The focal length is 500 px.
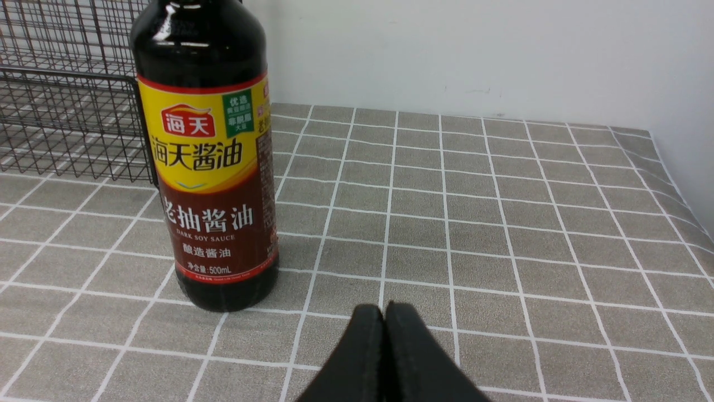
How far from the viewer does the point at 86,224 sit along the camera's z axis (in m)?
0.398

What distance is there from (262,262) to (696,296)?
0.309 m

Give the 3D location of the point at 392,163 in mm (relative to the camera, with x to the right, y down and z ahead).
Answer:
(25, -47, 501)

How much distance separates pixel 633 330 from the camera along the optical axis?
1.106 feet

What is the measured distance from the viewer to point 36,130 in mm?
518

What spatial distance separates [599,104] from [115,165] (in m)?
0.512

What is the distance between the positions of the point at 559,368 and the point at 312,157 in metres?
0.299

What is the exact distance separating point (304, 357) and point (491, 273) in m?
0.153

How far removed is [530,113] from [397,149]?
6.98 inches

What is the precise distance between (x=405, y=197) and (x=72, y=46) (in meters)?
0.420

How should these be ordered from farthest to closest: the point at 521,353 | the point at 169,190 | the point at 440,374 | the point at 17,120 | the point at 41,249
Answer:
the point at 17,120 > the point at 41,249 > the point at 521,353 > the point at 169,190 > the point at 440,374

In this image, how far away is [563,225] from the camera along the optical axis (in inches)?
16.90

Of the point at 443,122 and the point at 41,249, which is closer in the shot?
the point at 41,249

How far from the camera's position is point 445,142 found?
1.775ft

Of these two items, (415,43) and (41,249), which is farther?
(415,43)

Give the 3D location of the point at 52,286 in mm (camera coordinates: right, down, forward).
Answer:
(-212, 51, 343)

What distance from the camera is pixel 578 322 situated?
13.41 inches

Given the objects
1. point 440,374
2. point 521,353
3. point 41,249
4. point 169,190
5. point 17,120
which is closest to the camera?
point 440,374

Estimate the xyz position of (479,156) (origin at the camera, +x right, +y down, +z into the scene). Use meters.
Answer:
(0.115, -0.055, 0.519)

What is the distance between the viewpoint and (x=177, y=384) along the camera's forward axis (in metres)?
0.287

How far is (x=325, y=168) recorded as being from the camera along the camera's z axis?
0.487 meters

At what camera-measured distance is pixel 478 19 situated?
532 millimetres

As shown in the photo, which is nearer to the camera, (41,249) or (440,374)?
(440,374)
